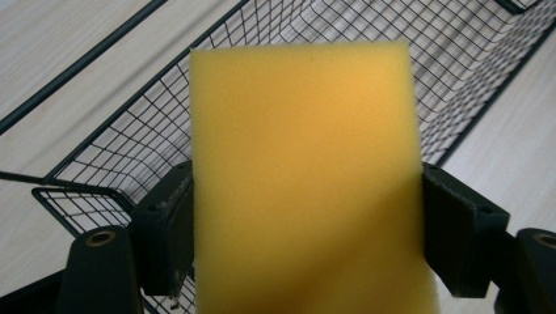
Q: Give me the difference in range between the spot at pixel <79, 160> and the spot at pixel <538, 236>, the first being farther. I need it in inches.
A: 6.3 inches
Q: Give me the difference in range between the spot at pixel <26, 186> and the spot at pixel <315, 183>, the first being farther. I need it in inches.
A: 5.3 inches
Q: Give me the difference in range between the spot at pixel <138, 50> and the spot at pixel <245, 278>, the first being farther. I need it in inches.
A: 6.4 inches
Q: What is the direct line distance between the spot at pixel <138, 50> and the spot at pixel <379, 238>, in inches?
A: 9.6 inches
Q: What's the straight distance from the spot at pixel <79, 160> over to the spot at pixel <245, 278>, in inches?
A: 8.2 inches
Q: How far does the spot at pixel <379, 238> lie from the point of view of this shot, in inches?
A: 3.1 inches
